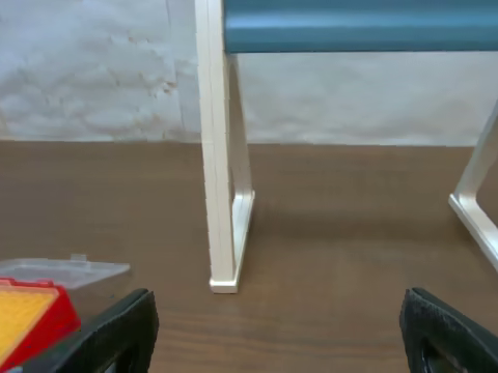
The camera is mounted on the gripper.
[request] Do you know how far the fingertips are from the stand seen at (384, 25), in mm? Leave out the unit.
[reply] 220
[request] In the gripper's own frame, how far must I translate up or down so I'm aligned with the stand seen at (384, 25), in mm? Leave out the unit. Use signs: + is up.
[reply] 63
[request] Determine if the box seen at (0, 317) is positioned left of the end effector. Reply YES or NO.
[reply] YES
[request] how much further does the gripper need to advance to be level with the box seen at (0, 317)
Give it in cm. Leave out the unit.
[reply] 8.6
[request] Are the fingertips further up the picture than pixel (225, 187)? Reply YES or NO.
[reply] NO
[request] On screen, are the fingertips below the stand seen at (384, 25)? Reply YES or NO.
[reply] YES
